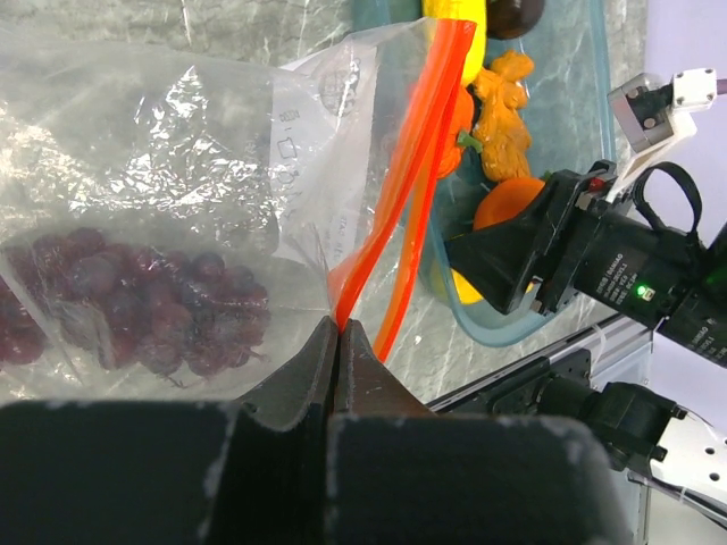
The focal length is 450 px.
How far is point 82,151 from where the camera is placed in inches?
10.37

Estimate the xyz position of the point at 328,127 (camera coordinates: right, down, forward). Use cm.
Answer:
(-2.6, -11.5, 34.5)

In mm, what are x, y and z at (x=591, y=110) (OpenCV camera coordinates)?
(282, -202, 541)

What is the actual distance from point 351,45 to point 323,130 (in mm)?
70

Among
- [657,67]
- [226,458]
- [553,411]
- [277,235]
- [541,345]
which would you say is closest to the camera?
[226,458]

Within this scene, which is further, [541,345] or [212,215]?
[541,345]

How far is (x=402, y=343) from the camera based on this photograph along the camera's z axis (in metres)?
0.43

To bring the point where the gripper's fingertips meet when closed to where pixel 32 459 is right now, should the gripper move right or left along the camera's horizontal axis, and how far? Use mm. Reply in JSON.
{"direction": "left", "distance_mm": 18}

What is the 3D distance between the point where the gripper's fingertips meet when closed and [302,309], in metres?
0.22

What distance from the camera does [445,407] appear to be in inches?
18.32

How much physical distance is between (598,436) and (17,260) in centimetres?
51.4

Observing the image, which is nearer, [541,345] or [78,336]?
[78,336]

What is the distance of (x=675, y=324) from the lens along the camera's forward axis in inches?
9.90

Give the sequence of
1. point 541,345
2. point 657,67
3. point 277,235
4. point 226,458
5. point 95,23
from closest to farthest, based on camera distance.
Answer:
point 226,458 < point 95,23 < point 277,235 < point 541,345 < point 657,67

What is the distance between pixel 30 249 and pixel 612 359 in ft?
2.35

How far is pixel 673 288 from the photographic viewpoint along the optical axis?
0.25 m

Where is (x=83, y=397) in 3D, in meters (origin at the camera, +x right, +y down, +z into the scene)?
(-0.179, 0.079, 0.283)

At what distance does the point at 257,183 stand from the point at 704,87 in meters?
0.27

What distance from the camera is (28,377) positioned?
26.6 centimetres

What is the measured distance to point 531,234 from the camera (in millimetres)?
284

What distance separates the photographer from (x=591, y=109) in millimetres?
540

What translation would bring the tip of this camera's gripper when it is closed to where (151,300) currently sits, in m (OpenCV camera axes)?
(-0.133, -0.001, 0.144)

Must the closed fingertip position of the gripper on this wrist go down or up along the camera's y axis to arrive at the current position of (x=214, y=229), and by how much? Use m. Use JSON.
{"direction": "up", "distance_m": 0.050}

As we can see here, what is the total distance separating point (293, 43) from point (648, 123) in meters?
0.24

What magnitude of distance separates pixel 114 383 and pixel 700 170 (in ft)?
2.44

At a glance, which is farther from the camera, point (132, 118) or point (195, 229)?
point (195, 229)

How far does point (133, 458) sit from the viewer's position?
0.03 meters
